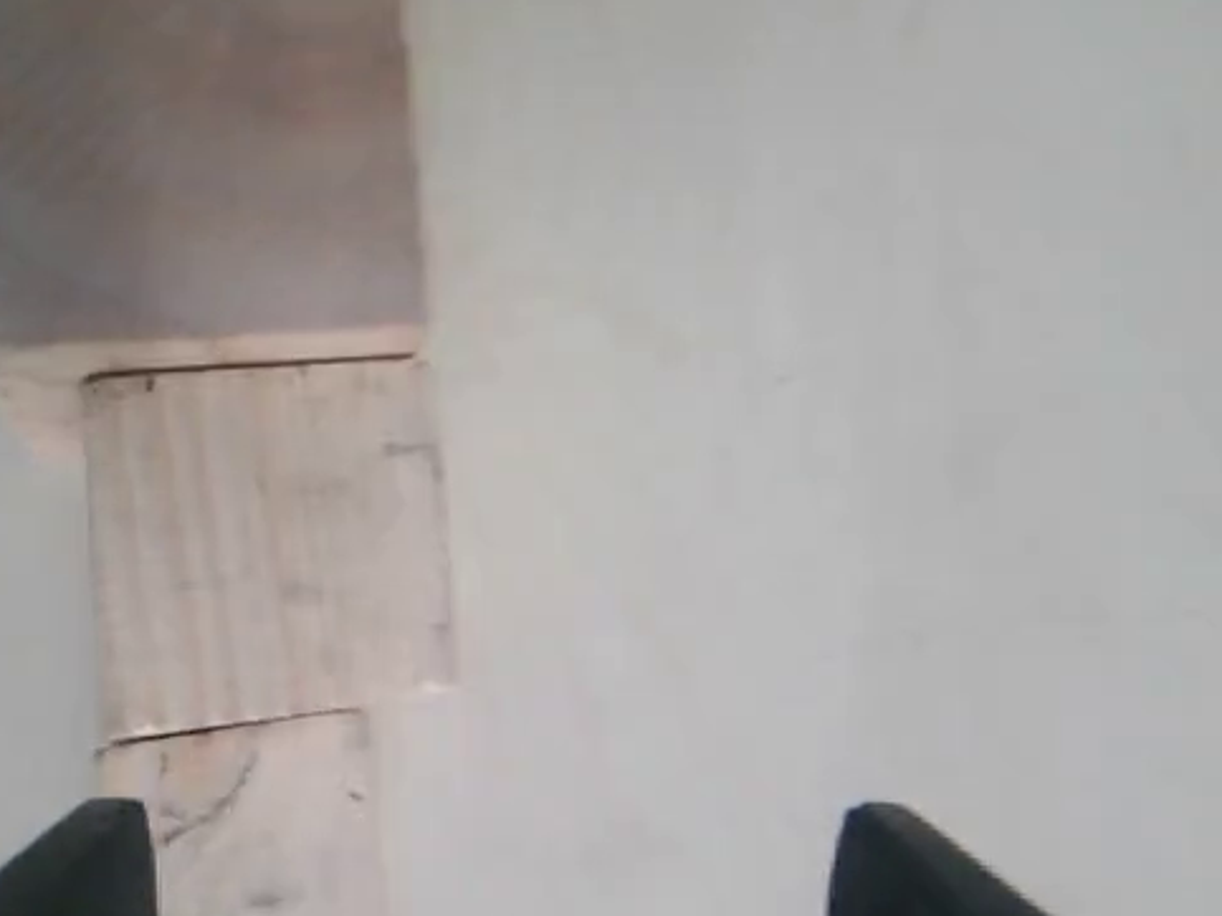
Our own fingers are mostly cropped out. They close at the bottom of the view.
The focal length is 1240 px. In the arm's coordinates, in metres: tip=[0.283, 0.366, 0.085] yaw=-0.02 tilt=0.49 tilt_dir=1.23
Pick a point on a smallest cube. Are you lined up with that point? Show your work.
Smallest cube: at (271, 856)
Where the gripper would land: (377, 784)
Error right in the image ≈ -0.019 m
Error up in the image ≈ -0.005 m
Image right, in the arm's axes = (cos(yaw), sin(yaw)) = (cos(-0.02), sin(-0.02)) = (1.000, -0.020)
Image up, in the arm's axes = (-sin(yaw), cos(yaw)) = (0.020, 1.000)
Move = error right * image right + error up * image up = -0.019 * (1.000, -0.020) + (-0.005) * (0.020, 1.000) = (-0.019, -0.005) m
Goal = tip + move = (0.283, 0.366) + (-0.019, -0.005) = (0.264, 0.361) m
Distance to move = sqrt((-0.019)^2 + (-0.005)^2) = 0.01965 m
Lined up (within 0.02 m)? 0.01965 < 0.02, so yes
